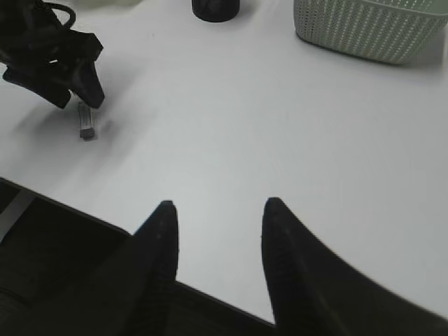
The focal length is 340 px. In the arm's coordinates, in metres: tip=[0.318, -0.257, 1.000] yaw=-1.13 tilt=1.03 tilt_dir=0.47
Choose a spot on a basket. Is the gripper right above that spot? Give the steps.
Basket: at (364, 24)
Going straight down, the gripper lands at: (230, 323)
Offset right in the image ~ 0.172 m
Offset up in the image ~ 0.319 m
Image right, in the arm's axes = (cos(yaw), sin(yaw)) = (cos(-1.13), sin(-1.13)) = (0.427, -0.904)
Image up, in the arm's axes = (-sin(yaw), cos(yaw)) = (0.904, 0.427)
Move = offset right * image right + offset up * image up = 0.172 * (0.427, -0.904) + 0.319 * (0.904, 0.427) = (0.362, -0.019) m
Goal = tip + move = (0.318, -0.257) + (0.362, -0.019) = (0.680, -0.276) m
Length of the move = sqrt(0.362**2 + (-0.019)**2) = 0.362 m
Lined up (within 0.02 m)? 0.362 >= 0.02, so no
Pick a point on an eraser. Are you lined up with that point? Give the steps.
Eraser: at (86, 120)
Going straight down, the gripper lands at: (230, 323)
Offset right in the image ~ -0.157 m
Offset up in the image ~ 0.208 m
Image right, in the arm's axes = (cos(yaw), sin(yaw)) = (cos(-1.13), sin(-1.13)) = (0.427, -0.904)
Image up, in the arm's axes = (-sin(yaw), cos(yaw)) = (0.904, 0.427)
Move = offset right * image right + offset up * image up = -0.157 * (0.427, -0.904) + 0.208 * (0.904, 0.427) = (0.121, 0.231) m
Goal = tip + move = (0.318, -0.257) + (0.121, 0.231) = (0.439, -0.026) m
Length of the move = sqrt(0.121**2 + 0.231**2) = 0.261 m
Lined up (within 0.02 m)? 0.261 >= 0.02, so no
